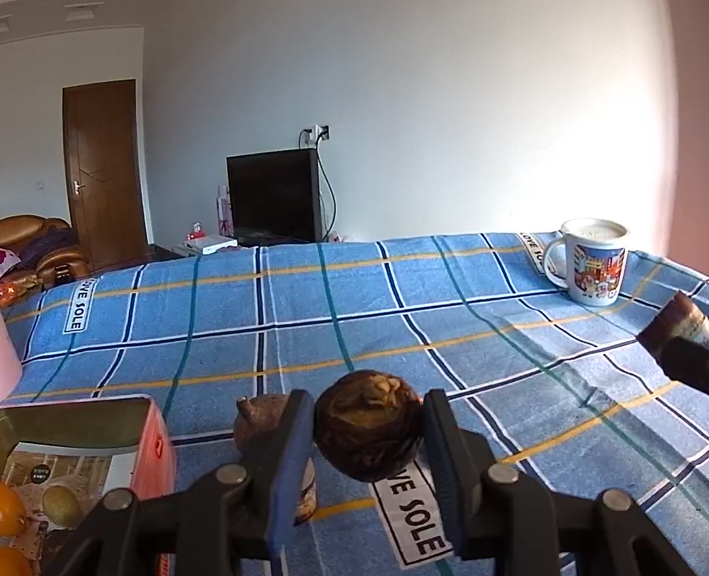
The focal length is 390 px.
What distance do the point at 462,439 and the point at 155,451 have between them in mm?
177

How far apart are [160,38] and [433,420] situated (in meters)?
4.31

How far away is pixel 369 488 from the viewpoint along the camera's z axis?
20.0 centimetres

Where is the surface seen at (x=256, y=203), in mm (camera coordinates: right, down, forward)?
(-518, -450, 1974)

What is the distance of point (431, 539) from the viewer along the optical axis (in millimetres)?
164

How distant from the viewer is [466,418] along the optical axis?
0.25 m

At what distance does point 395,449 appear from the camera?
0.363 feet

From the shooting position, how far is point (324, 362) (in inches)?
13.33

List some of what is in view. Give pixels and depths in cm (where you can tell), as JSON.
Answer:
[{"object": "printed mug", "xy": [594, 263], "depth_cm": 41.0}, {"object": "dark brown wrinkled fruit", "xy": [368, 425], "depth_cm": 11.2}, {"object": "pink tin", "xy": [142, 427]}, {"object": "green fruit", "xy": [61, 504]}]

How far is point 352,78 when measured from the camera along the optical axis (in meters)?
1.54

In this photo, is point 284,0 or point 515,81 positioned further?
point 284,0

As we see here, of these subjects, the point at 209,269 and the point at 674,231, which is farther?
the point at 674,231

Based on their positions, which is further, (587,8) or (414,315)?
(587,8)

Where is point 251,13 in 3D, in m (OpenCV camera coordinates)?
(-0.646, -1.701, 1.891)

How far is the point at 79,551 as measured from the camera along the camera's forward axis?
4.6 cm

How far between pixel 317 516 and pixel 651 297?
1.551ft

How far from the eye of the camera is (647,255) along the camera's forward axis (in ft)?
1.48

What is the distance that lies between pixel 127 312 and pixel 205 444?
23.6 centimetres
